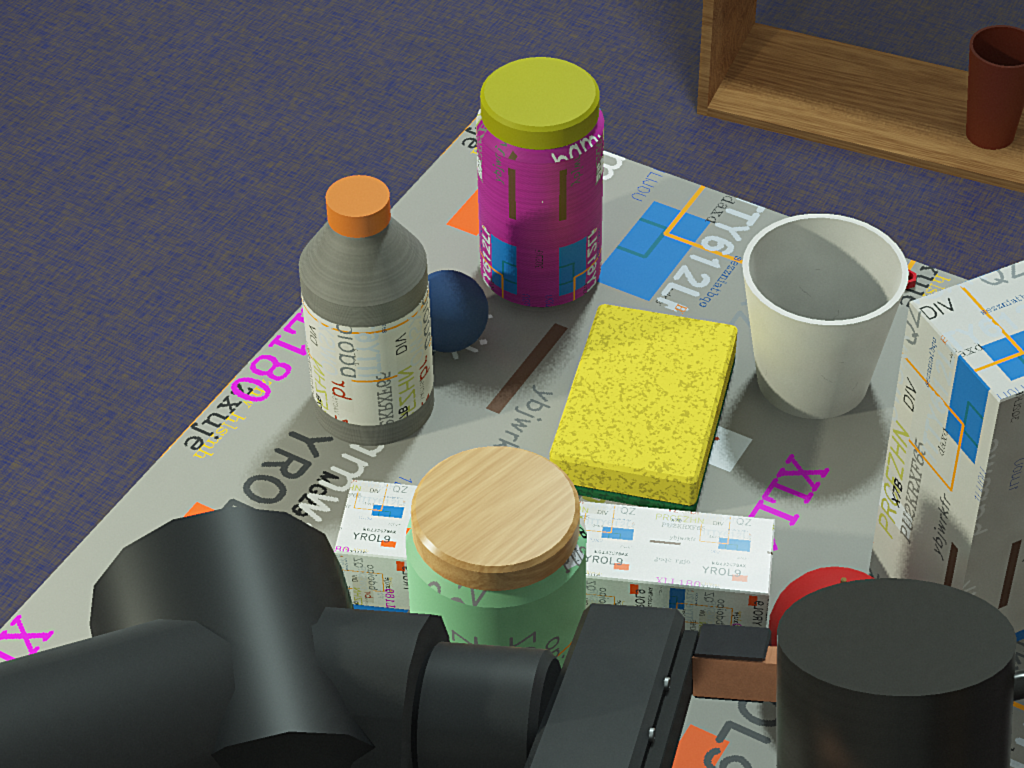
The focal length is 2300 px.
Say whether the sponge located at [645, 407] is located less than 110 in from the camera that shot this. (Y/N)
Y
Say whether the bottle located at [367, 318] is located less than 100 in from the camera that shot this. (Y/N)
Y
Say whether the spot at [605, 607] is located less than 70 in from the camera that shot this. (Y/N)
Y
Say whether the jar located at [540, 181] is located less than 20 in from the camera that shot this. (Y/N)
N
